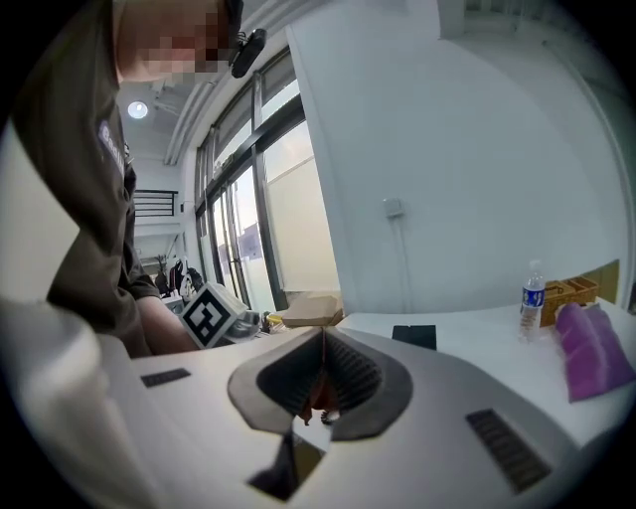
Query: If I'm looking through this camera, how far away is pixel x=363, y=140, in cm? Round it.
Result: approx. 68 centimeters
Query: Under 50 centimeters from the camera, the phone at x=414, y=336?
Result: yes
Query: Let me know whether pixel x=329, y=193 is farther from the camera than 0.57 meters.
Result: yes
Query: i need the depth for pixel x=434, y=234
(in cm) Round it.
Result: approx. 58 centimeters
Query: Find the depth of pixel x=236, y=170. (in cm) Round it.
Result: approx. 174 centimeters
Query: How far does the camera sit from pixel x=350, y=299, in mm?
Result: approx. 808 millimeters
